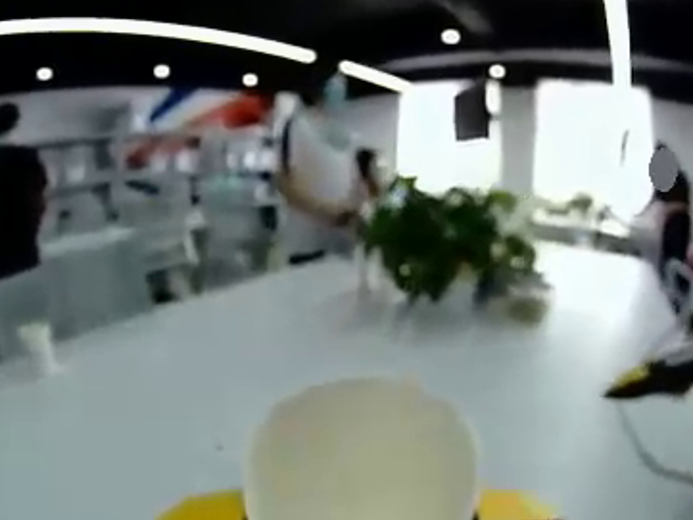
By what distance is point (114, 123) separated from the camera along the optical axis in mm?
4283

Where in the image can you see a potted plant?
(446, 242)

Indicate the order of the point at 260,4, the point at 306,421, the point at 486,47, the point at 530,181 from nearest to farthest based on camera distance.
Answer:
the point at 306,421 → the point at 260,4 → the point at 486,47 → the point at 530,181

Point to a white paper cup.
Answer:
[361, 503]

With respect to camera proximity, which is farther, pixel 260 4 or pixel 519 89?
pixel 519 89

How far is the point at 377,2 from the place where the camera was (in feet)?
11.49

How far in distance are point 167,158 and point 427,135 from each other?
12.013 feet

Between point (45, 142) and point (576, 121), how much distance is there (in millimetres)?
6418

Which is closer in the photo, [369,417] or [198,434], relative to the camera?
[369,417]

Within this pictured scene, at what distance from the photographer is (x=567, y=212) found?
380.7cm

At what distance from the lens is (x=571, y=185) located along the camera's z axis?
15.366 ft

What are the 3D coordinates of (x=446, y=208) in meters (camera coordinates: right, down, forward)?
(0.195, -0.104, 0.786)

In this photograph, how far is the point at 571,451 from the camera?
1.323 feet

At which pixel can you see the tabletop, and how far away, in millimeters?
[116, 442], 430 millimeters

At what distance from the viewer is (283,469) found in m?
0.10

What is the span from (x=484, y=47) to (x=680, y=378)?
492.0 cm

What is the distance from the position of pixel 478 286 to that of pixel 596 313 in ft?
1.10

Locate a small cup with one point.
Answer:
[39,348]

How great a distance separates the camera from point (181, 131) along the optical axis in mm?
5032

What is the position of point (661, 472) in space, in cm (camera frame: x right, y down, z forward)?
(38.3, 23.8, 33.2)

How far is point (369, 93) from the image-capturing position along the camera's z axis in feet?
20.25
